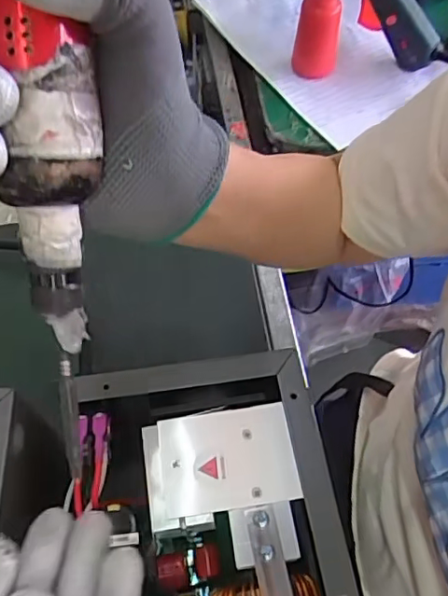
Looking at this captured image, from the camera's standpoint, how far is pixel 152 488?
0.978 ft

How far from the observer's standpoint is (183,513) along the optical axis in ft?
0.956

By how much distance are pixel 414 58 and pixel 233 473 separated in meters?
0.518

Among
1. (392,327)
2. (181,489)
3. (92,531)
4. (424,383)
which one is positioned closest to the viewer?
(92,531)

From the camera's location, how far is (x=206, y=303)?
0.522 metres

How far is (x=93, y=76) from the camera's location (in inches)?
7.05

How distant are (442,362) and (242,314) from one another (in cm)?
23.8

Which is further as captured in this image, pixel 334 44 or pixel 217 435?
pixel 334 44

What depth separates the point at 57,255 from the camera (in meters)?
0.191

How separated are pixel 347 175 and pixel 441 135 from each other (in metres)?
0.083

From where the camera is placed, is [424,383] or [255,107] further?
[255,107]

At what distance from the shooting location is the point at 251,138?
2.022ft

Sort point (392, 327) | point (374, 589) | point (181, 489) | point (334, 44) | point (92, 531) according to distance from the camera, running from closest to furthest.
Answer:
point (92, 531) → point (181, 489) → point (374, 589) → point (334, 44) → point (392, 327)

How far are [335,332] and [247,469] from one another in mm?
798

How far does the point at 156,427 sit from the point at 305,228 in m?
0.146

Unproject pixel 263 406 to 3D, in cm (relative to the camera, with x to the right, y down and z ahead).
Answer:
(2.2, 6.0, 31.8)

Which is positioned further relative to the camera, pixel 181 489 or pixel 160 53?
pixel 181 489

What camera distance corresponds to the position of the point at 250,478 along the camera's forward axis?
0.983 ft

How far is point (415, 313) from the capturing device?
1073mm

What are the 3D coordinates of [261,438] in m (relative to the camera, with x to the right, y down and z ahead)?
(0.020, 0.077, 0.311)

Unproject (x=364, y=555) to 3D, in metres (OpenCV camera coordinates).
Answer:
(0.119, 0.219, 0.490)

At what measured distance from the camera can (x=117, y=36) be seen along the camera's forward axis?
0.567 feet

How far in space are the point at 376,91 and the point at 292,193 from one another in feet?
1.217
